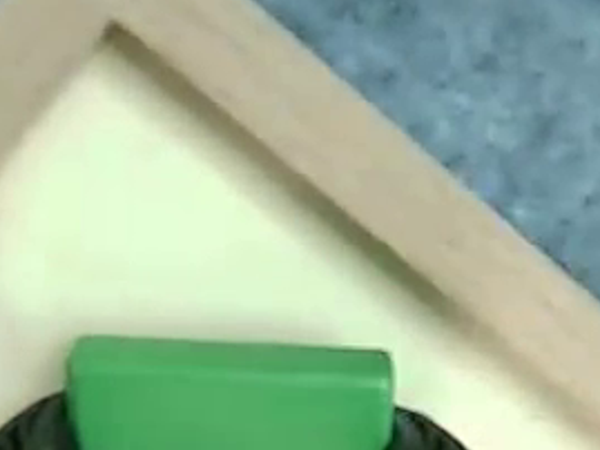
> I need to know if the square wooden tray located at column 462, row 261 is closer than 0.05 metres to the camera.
no
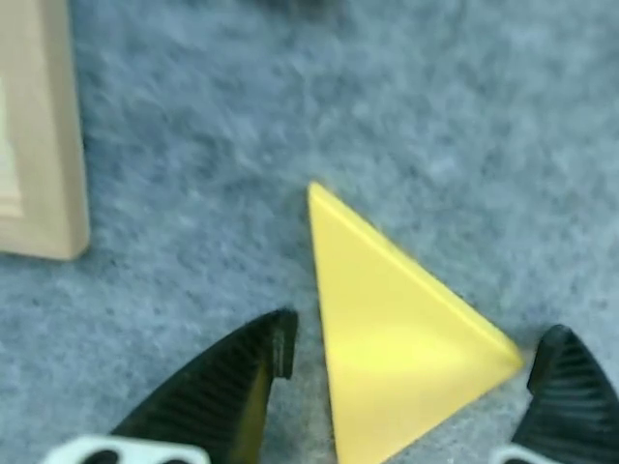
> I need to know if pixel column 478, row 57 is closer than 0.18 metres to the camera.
yes
